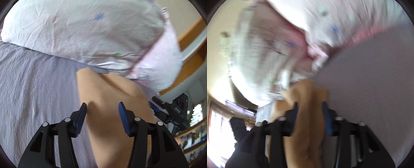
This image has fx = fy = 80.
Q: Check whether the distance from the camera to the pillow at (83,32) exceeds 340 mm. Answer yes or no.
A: no
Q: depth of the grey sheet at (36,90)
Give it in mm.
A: about 106 mm
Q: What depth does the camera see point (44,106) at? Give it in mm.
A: about 103 mm
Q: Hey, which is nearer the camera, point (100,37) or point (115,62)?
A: point (100,37)
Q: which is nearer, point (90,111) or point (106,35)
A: point (90,111)
